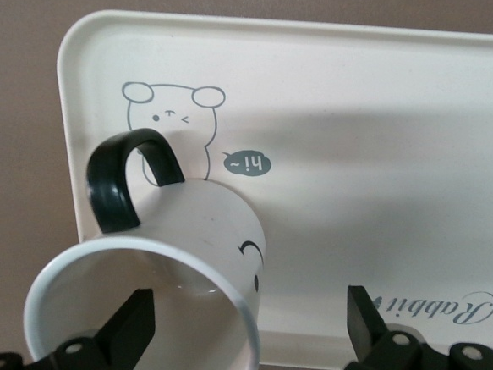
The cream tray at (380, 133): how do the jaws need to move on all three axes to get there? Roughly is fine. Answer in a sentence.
Go 73 mm right, 81 mm up and 32 mm forward.
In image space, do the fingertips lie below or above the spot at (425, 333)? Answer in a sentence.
In the picture, the fingertips are above the spot at (425, 333).
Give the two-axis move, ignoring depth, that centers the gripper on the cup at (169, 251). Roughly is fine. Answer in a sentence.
Move the gripper 28 mm left and 36 mm up.
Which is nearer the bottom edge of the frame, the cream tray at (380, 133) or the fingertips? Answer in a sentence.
The fingertips are nearer the bottom of the frame than the cream tray at (380, 133).
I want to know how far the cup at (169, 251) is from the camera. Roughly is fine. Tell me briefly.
Maybe 120 mm.
